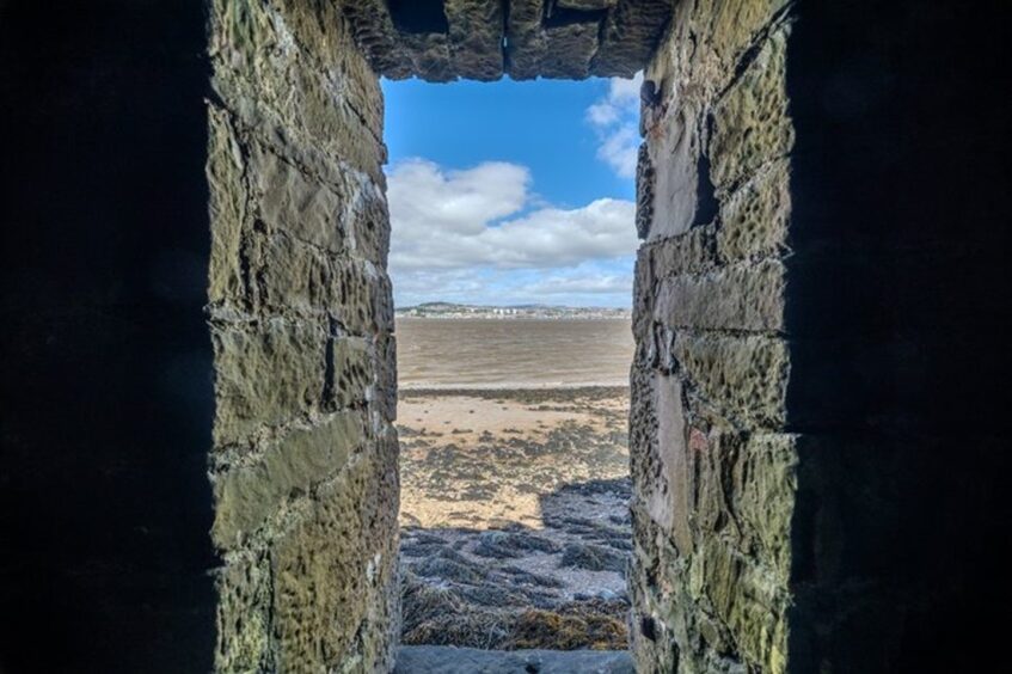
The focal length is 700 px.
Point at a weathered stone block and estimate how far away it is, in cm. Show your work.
Location: (226, 208)
Opposite edges: (224, 112), (226, 299)
Apparent size = sqrt((226 - 224)^2 + (299 - 112)^2) = 187 px
Actual size: about 32.0 cm
Distance = focal length * actual size / apparent size = 700 * 32.0 / 187 = 119.8 cm
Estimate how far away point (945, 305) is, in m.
1.21
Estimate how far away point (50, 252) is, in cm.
118.5
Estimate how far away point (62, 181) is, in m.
1.19
